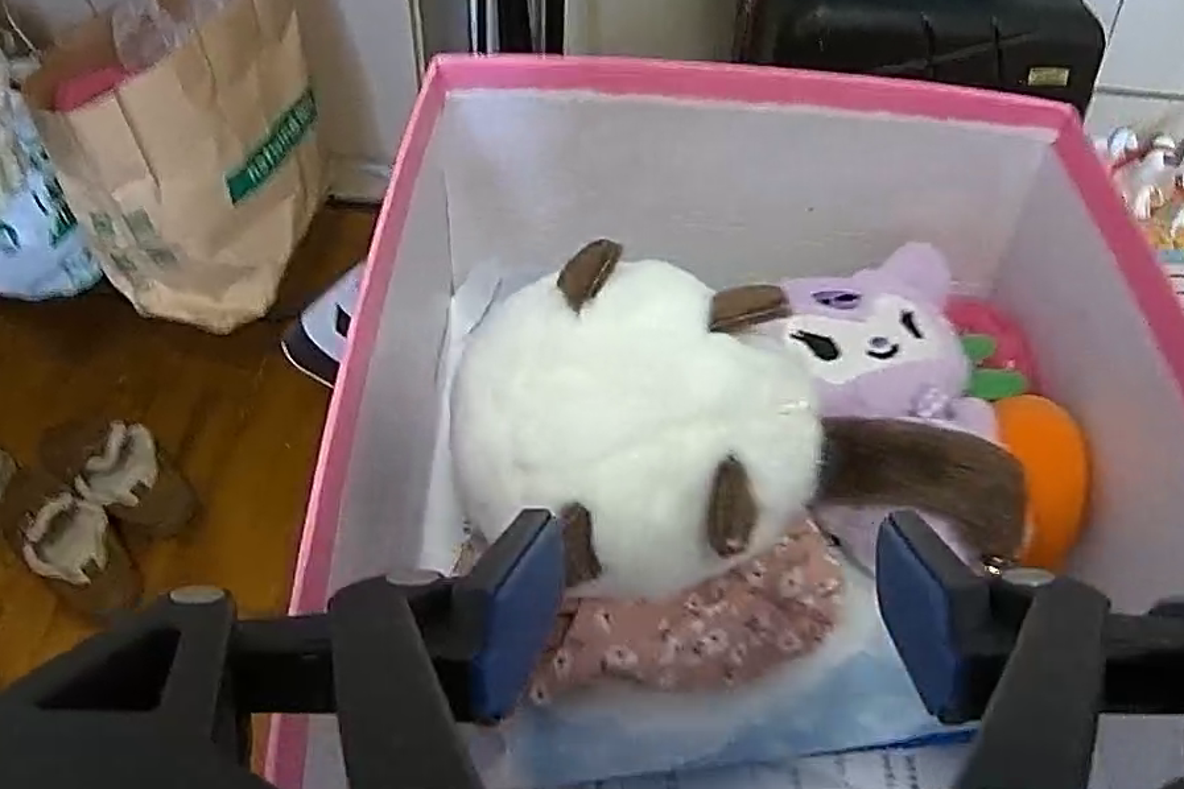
[request] If the white plush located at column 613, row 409 were pushed straight away from the orange toy, which way would it move from the camera's view, left or right?
[reply] Left.
[request] If this picture were rotated 180 degrees, would the white plush end up to the right or left of the orange toy?
[reply] Right.
